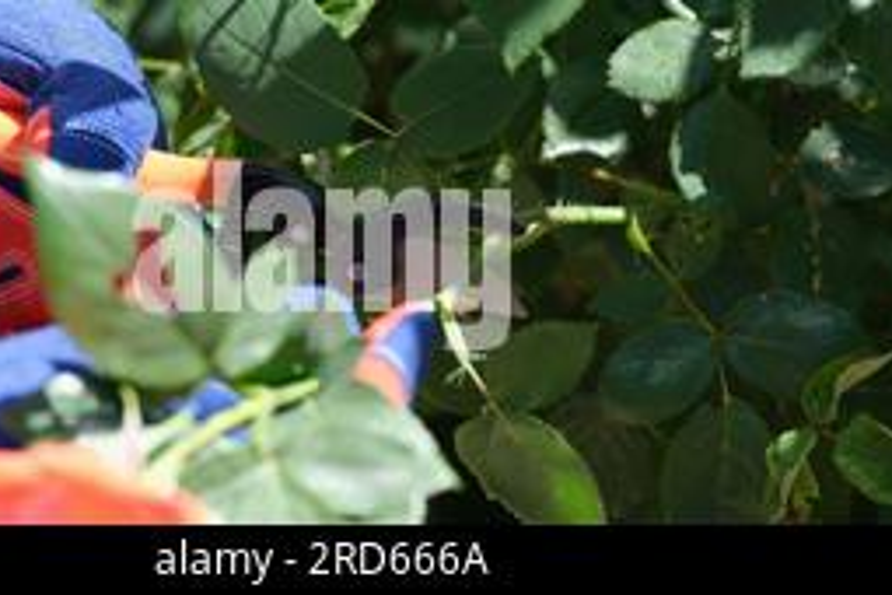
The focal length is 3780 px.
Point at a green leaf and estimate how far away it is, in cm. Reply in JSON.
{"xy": [327, 467], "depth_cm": 101.9}
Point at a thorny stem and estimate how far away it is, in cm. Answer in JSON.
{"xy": [229, 425], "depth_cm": 103.5}
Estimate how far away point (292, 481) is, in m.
1.019
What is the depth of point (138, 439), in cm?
102.5
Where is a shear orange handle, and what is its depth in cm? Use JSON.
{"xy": [33, 138], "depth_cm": 119.5}
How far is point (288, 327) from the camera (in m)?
1.036
